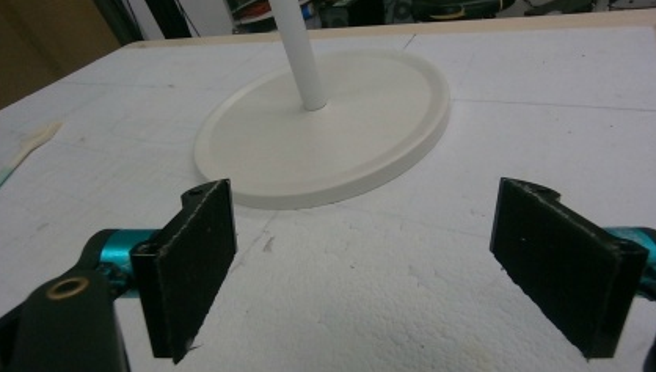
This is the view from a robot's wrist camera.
Q1. Compute the depth difference, point 121,54 minus point 333,203.
A1. 42.5 centimetres, approximately.

Q2. how far behind point 639,324, depth-wise, is point 413,77?
A2. Around 14.7 centimetres deeper.

Q3. Can you tell how much farther the camera is from point 623,131 than from point 496,342?
A3. 6.3 centimetres behind.

